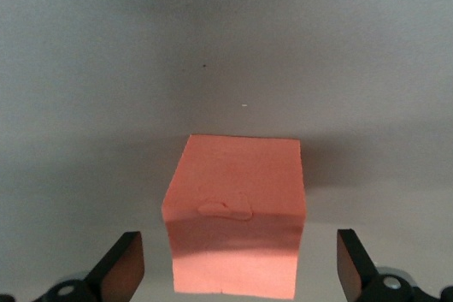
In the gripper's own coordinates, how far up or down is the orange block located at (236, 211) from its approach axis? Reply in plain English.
0.9 inches up in the tool frame.

